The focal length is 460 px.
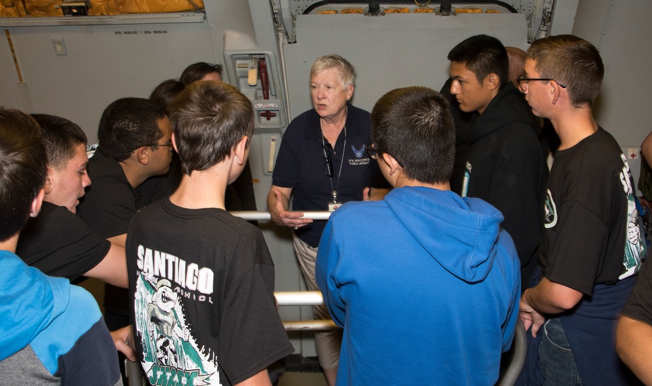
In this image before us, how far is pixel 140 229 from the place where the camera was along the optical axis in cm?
132

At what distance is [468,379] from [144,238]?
1.01 m

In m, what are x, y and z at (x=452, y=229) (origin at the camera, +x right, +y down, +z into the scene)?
(0.32, 0.09, 1.15)

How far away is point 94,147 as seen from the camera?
231 centimetres

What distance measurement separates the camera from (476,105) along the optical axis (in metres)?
2.23

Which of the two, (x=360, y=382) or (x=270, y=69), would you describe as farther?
(x=270, y=69)

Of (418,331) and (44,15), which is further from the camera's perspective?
(44,15)

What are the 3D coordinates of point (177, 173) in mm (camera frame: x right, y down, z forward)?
(-851, -110, 2621)

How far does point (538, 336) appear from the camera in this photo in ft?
6.17

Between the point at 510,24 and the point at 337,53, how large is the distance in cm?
110

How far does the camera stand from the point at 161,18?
296 centimetres

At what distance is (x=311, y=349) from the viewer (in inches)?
145

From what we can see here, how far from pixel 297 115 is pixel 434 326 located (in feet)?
6.68

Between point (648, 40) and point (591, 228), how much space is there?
2.00 metres

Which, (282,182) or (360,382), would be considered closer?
(360,382)

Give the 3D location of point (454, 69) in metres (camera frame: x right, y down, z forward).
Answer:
(0.64, -0.61, 2.27)

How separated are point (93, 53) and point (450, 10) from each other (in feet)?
7.82

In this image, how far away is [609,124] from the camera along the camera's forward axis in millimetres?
3027

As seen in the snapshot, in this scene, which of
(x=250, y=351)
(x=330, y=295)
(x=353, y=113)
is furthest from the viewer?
(x=353, y=113)

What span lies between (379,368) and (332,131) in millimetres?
1608

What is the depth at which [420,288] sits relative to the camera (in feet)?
3.91

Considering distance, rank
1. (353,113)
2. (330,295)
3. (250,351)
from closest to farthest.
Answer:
1. (250,351)
2. (330,295)
3. (353,113)

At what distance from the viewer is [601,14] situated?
2801 mm
